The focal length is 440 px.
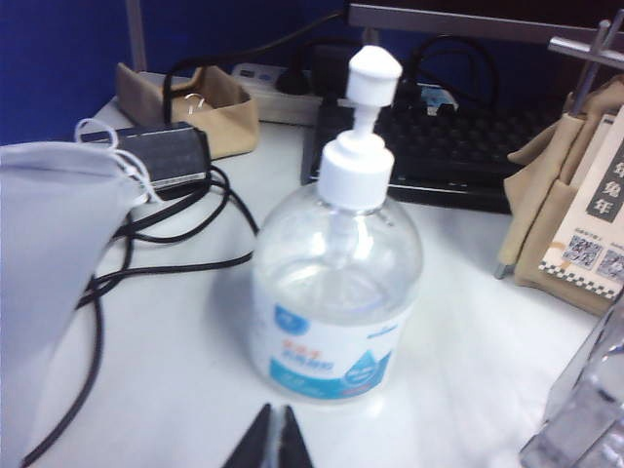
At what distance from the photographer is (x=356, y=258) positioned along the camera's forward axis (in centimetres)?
20.2

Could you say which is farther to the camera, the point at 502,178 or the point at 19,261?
the point at 502,178

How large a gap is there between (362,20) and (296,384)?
28.2 cm

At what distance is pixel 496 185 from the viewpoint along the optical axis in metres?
0.407

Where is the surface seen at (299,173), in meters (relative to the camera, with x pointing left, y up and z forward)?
(0.020, 0.061, 0.432)

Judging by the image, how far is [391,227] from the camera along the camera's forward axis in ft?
0.682

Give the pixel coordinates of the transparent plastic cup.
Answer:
[585, 410]

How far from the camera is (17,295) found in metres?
0.232

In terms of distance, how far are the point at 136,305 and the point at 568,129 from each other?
0.949 feet

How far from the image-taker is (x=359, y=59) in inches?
6.79

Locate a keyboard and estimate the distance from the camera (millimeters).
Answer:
[439,146], 425 millimeters

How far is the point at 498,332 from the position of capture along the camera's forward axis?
29.6 cm

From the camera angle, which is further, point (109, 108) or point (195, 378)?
point (109, 108)

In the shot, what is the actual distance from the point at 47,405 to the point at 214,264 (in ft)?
0.420

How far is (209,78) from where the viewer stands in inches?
19.38

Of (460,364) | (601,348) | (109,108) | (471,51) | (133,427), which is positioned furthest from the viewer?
(471,51)

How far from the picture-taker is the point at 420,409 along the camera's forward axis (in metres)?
0.245

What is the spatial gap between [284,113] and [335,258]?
13.51 inches

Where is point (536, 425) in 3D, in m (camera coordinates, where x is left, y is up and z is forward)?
(-0.119, -0.105, 0.244)

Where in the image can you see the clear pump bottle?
(336,283)
